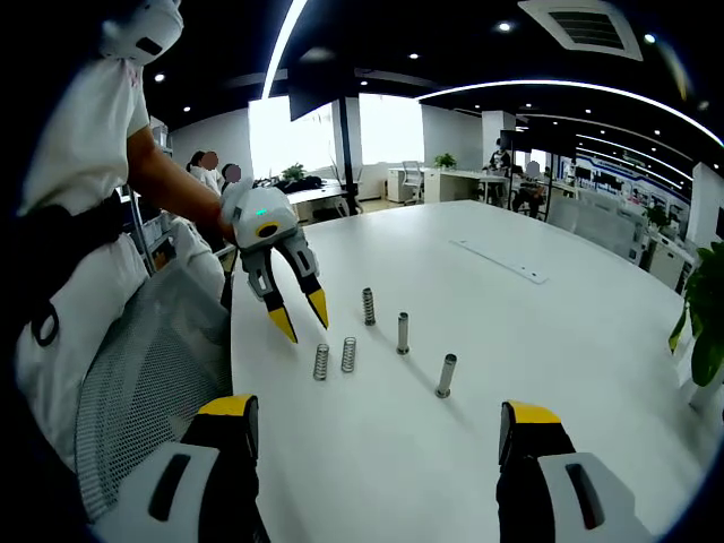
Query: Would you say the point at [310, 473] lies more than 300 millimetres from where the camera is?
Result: no
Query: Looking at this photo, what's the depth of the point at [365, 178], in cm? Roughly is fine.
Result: approximately 474 centimetres
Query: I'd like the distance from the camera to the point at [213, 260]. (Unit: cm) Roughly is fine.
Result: approximately 89 centimetres
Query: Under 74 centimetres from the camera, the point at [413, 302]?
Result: yes
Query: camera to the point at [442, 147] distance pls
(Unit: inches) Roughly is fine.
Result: approximately 197 inches
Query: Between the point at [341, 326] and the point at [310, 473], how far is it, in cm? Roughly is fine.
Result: approximately 22 centimetres
